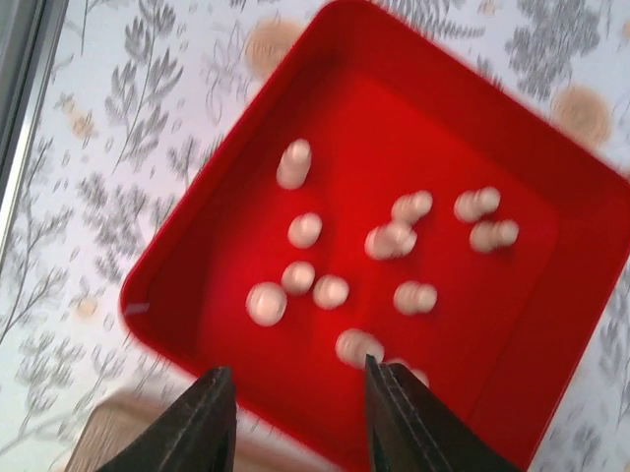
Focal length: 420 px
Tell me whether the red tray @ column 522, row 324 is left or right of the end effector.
right
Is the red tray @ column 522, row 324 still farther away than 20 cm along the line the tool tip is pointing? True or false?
false
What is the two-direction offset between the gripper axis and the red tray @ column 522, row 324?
11.8 cm to the right / 7.2 cm down
